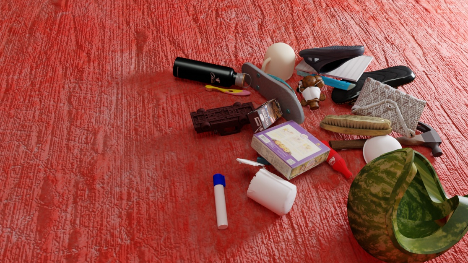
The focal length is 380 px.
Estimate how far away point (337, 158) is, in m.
0.98
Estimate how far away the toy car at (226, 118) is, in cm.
103.3
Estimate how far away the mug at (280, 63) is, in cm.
119.6
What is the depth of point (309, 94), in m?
1.12
